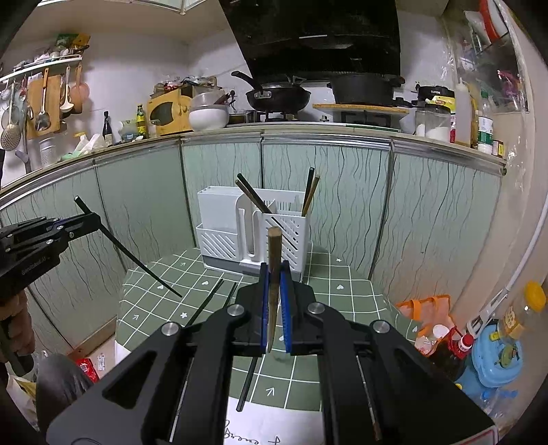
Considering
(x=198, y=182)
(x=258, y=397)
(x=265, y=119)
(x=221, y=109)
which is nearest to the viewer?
(x=258, y=397)

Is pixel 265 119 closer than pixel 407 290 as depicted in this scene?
No

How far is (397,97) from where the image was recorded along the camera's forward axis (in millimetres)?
632

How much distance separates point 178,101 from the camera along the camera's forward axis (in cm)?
102.2

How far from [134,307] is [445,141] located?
37.16 inches

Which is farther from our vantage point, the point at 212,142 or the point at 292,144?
the point at 212,142

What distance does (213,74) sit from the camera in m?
1.29

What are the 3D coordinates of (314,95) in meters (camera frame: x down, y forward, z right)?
(-0.733, 1.081, 0.253)

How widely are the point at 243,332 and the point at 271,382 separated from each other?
0.26 metres

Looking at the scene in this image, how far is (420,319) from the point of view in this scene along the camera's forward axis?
0.52 metres

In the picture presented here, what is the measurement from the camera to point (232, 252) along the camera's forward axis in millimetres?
444

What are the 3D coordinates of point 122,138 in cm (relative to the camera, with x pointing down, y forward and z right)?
(-52.2, 103.3, -96.5)

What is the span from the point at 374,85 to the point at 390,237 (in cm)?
60.1

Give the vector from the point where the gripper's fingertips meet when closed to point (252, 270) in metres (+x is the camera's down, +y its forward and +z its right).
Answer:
(0.075, 0.314, -0.043)

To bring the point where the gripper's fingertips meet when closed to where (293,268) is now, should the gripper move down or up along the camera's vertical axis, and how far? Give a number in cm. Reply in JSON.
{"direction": "down", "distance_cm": 6.3}

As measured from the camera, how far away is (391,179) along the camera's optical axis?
1.832 ft

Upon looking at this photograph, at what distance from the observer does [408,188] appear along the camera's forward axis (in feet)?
1.78

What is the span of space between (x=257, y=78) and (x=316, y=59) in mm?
414

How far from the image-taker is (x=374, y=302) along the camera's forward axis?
0.37 metres

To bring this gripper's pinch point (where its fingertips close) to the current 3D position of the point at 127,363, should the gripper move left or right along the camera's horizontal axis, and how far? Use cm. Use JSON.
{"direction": "left", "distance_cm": 4.9}

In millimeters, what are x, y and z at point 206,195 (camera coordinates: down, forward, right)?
(-51, 436, -141)

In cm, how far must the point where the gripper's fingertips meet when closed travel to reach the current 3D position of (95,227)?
18.4

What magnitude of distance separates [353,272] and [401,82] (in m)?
0.78

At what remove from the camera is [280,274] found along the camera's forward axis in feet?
0.38

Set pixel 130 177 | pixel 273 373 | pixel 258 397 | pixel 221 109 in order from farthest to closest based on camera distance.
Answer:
pixel 221 109 > pixel 130 177 > pixel 273 373 > pixel 258 397

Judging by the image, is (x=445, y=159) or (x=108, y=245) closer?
(x=445, y=159)

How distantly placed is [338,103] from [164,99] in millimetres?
1048
